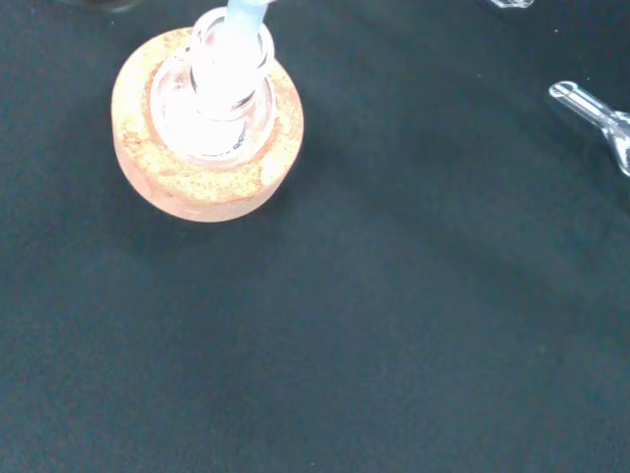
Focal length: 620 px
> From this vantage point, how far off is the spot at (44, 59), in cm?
27.2 cm
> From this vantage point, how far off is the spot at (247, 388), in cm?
26.2 cm
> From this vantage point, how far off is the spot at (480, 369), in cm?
29.6 cm
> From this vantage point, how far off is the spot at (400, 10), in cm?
33.6 cm
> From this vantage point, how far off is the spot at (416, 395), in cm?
28.4 cm
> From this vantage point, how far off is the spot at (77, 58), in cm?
27.6 cm
